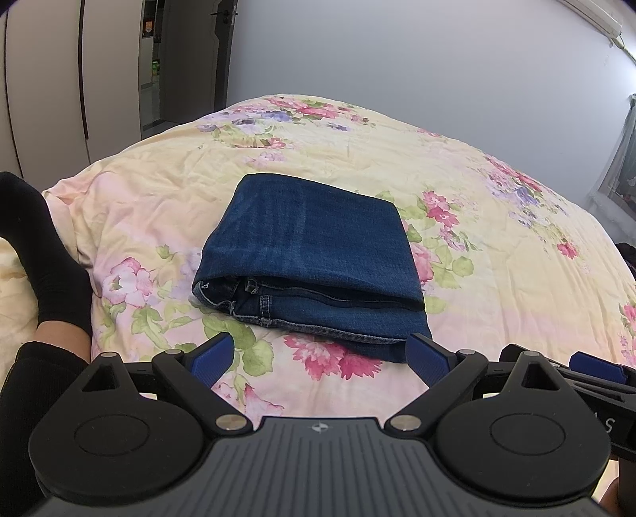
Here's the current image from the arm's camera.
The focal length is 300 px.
How far does the camera sit from the pants seen at (314, 254), in millimetres? Answer in a sentence.
Answer: The pants seen at (314, 254) lie at roughly 329 mm from the camera.
So is the floral bed seen at (497, 278) further from the camera than 200 mm, would you say?
Answer: Yep
How far is the surface at (419, 214) from me, looking through this camera, in millimetres? Answer in a sentence.
Answer: Seen from the camera, the surface at (419, 214) lies at a depth of 519 mm.
What's the z-distance of the surface at (447, 155) from the camera, in millimetres? Answer in a sentence.
Answer: From the viewpoint of this photo, the surface at (447, 155) is 824 mm away.
Which is closer: the surface at (373, 12), the surface at (363, 111)? Answer in a sentence.
Answer: Of the surface at (373, 12) and the surface at (363, 111), the lower depth value goes to the surface at (363, 111).
Which one is more in the foreground, the surface at (564, 282) or the surface at (315, 82)? Answer in a sentence.
Answer: Out of the surface at (564, 282) and the surface at (315, 82), closest to the camera is the surface at (564, 282).
The surface at (132, 146): less than 1000 mm from camera?
Answer: Yep
